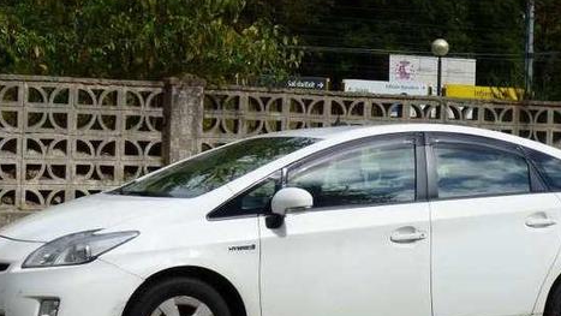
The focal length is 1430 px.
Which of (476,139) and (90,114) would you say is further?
(90,114)

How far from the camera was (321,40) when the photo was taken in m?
57.1

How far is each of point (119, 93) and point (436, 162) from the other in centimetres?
434

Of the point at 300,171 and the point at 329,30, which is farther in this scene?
the point at 329,30

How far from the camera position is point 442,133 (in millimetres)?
9361

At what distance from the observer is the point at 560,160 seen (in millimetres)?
9699

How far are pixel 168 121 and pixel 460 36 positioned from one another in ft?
153

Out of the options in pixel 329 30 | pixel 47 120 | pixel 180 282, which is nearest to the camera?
pixel 180 282

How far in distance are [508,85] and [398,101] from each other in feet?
13.7

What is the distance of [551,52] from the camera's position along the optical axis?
71.3ft

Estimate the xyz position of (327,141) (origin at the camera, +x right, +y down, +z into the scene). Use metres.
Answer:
(0.30, -0.11, 9.04)

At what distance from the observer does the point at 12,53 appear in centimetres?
1466

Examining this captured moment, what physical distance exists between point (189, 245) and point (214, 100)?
5.00 metres

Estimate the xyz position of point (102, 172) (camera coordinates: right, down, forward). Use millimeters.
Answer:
(-1583, 129, 12700)

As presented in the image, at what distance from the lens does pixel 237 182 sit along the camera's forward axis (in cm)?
866

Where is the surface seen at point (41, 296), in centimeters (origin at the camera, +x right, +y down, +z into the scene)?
(-135, 78, 804)

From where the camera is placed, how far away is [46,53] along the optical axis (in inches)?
570

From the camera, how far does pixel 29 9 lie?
1579 centimetres

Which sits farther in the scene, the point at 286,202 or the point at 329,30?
the point at 329,30

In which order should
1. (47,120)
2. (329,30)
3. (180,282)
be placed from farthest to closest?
(329,30)
(47,120)
(180,282)

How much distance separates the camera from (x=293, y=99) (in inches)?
526

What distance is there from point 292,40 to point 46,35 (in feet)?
8.67

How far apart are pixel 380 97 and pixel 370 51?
1780 inches
